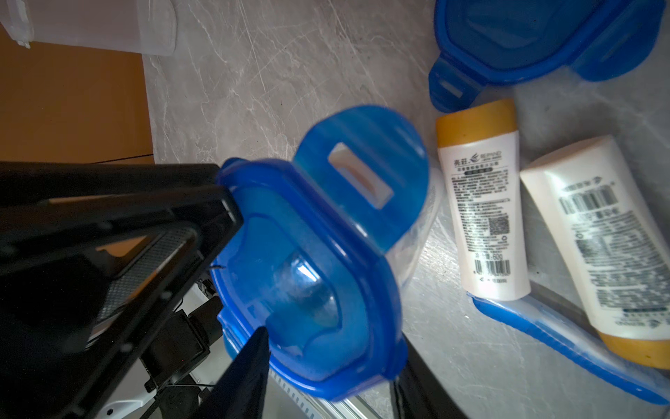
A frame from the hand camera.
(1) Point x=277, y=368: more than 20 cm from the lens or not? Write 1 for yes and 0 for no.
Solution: 0
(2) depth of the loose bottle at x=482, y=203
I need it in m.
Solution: It's about 0.146 m away.
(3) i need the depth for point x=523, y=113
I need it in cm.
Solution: About 14.2 cm from the camera.
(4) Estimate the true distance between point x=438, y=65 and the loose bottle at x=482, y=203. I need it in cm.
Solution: Around 8.7 cm, point to point.
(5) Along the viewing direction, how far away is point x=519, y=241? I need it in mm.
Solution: Somewhere near 144 mm.
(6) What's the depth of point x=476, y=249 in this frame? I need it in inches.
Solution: About 6.1 in from the camera.
